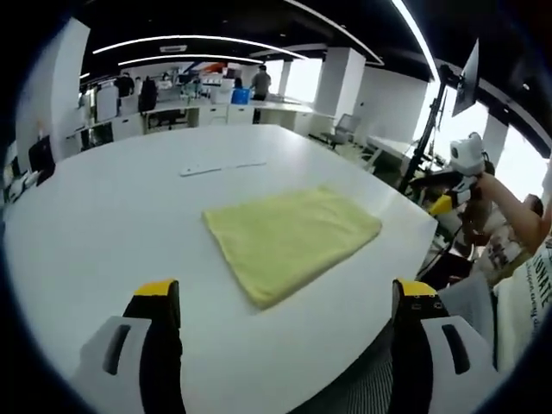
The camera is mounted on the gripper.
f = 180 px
Which is at less depth: point (328, 224) or point (262, 103)?
Point (328, 224)

please estimate depth for point (357, 72)
Answer in cm.
350.4cm

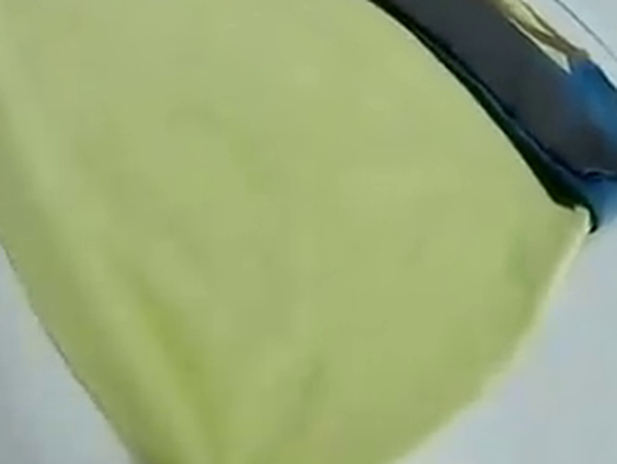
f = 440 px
Which is at less depth: point (301, 448) or point (175, 179)?
Point (301, 448)

please estimate depth for point (53, 232)
Answer in cm.
13.5cm

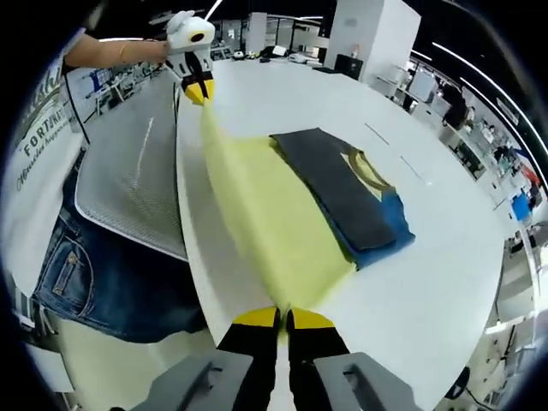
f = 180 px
Which is at less depth: point (401, 222) or point (269, 276)?
Point (269, 276)

please estimate depth for point (356, 336)
Answer in cm.
19.0cm

